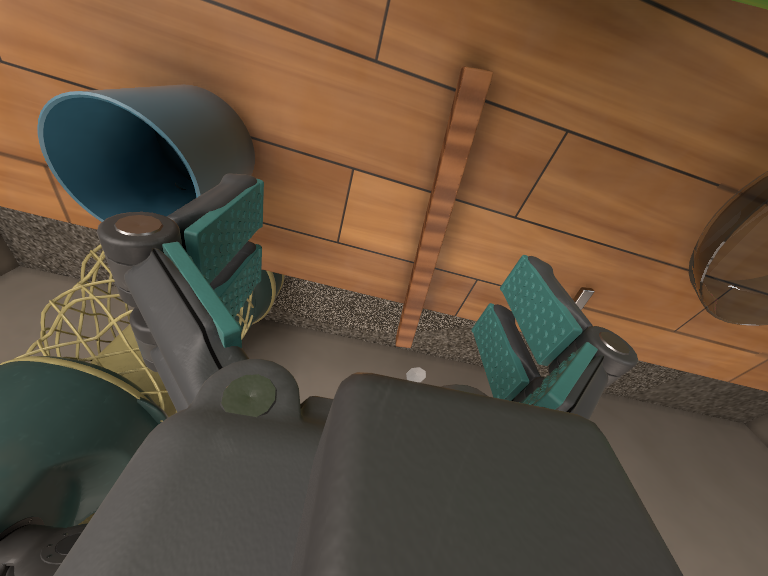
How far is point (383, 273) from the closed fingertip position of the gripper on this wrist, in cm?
24.1

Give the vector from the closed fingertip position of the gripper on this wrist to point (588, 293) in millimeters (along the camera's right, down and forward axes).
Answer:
(265, 17, 239)

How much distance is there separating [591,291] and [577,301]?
0.067 ft

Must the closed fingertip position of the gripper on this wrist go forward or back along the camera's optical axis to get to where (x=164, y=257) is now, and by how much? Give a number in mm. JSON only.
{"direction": "back", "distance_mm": 69}

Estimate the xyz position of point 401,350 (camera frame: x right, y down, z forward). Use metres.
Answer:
(0.094, 0.335, 1.549)

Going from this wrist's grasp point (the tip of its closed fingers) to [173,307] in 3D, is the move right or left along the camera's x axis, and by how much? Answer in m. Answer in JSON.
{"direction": "left", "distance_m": 0.045}

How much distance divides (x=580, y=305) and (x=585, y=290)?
0.03m

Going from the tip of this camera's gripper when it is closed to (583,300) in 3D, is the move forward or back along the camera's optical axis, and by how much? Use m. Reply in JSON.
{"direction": "forward", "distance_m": 0.246}

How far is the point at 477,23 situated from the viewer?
0.23 m

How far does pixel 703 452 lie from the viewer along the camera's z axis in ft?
5.23

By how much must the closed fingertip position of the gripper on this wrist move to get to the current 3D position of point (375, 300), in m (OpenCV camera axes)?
(-0.040, 0.068, 1.217)

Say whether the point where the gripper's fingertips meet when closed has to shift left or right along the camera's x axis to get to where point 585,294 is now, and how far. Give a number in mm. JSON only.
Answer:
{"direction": "right", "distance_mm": 262}

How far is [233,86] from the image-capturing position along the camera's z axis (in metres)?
0.26

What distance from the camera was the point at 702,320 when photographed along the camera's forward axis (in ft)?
1.33

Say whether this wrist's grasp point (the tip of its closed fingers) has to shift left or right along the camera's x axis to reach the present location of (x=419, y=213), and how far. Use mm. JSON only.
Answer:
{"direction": "right", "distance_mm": 39}

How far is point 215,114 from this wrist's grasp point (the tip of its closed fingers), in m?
0.22

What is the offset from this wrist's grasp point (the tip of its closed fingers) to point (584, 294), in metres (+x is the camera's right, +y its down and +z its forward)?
(0.260, 0.018, 0.240)

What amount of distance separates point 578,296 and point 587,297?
1.1 cm

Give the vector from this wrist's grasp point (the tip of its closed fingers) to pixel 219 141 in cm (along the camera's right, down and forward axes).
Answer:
(-13.1, -10.6, 9.4)

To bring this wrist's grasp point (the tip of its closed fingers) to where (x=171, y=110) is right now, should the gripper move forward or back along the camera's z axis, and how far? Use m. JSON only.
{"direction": "forward", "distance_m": 0.063}
